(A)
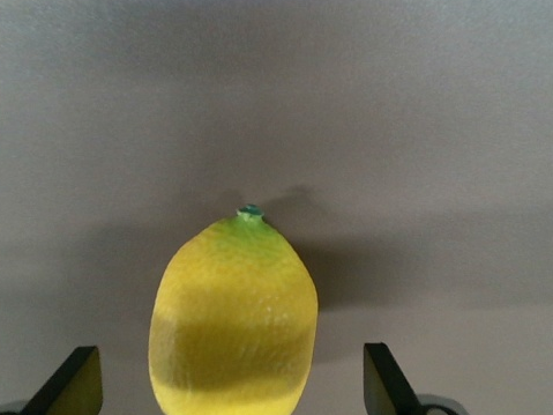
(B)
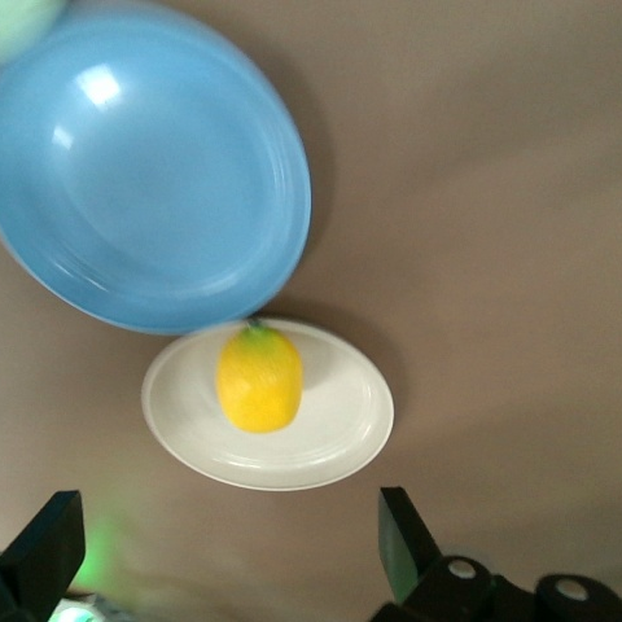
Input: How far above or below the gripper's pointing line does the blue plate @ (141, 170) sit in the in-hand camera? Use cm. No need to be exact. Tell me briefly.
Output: A correction of 13 centimeters up.
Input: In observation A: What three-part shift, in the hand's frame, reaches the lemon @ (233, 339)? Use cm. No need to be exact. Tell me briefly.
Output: 0 centimeters to the right, 2 centimeters up and 2 centimeters back in the hand's frame.
